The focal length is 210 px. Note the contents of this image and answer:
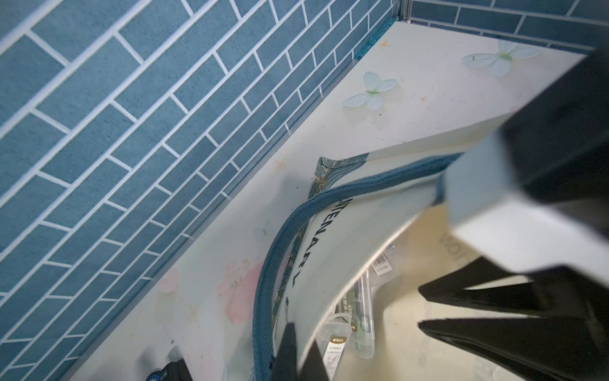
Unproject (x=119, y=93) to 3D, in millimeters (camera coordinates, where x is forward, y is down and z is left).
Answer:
(289, -142, 241)

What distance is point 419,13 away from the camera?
1.857ft

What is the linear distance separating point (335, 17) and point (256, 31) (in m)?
0.202

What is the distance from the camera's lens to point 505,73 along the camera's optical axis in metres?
0.401

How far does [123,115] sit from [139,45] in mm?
91

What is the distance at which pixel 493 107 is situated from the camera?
382 millimetres

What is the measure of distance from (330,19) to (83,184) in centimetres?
52.9

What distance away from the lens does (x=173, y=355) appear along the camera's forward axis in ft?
1.277

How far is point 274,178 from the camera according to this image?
470mm

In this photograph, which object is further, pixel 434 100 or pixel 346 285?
pixel 434 100

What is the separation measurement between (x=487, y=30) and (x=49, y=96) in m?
0.811

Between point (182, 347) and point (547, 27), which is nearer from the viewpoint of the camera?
point (182, 347)

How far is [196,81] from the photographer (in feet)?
1.128

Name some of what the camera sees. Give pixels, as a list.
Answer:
- blue strap [264,297]

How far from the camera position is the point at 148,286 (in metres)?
0.486

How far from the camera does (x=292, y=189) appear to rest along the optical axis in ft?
1.457

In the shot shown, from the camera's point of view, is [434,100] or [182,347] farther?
[434,100]

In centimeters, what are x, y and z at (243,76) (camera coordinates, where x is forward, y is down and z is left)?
(38.9, -21.9, 10.0)
